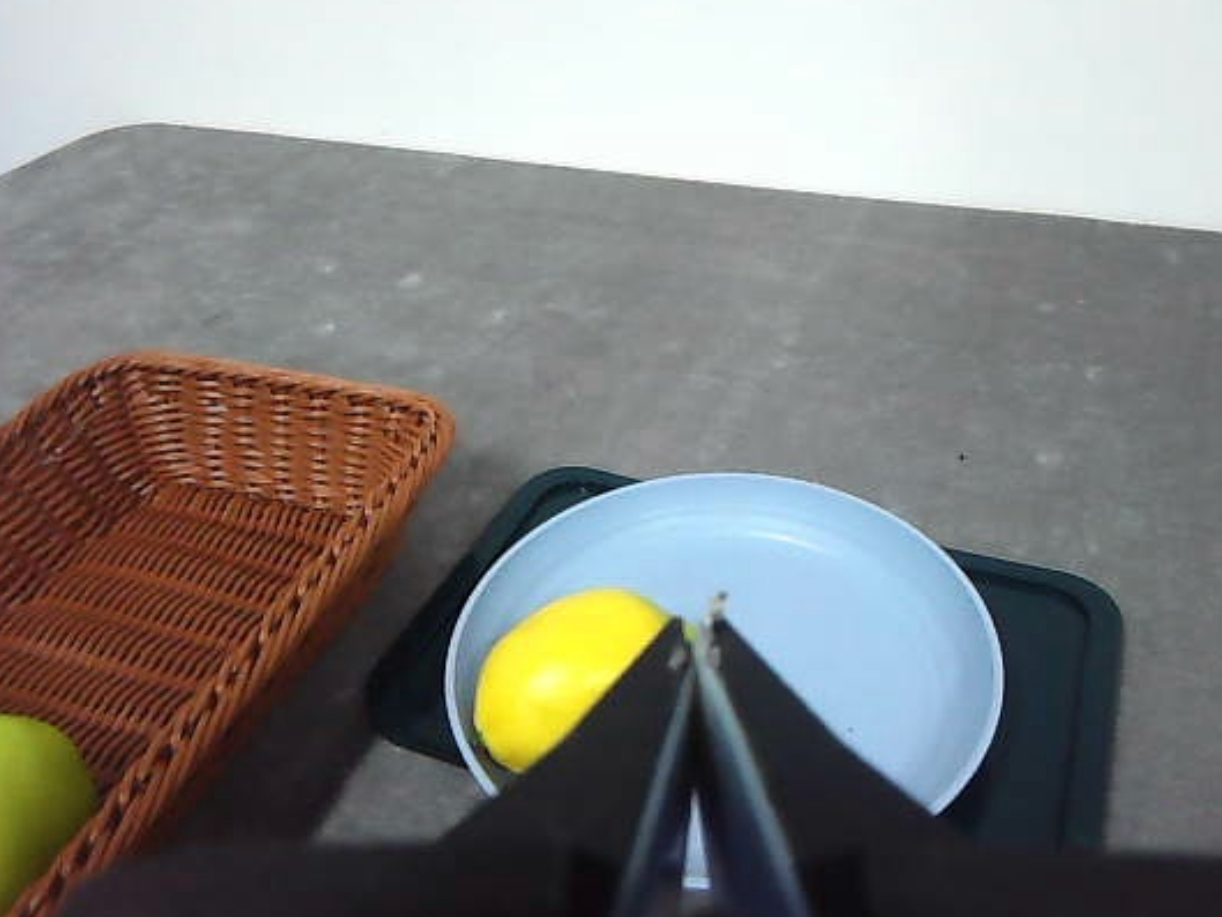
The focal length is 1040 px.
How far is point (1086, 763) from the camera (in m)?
0.360
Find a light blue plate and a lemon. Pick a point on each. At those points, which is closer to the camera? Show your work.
Light blue plate: pixel (844, 597), depth ~ 42.3 cm
Lemon: pixel (567, 654), depth ~ 33.9 cm
Comparison: 33.9 < 42.3
Closer: lemon
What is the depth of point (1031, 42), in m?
0.662
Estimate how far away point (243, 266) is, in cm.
70.5
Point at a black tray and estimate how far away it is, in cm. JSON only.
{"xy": [1038, 793], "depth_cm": 35.4}
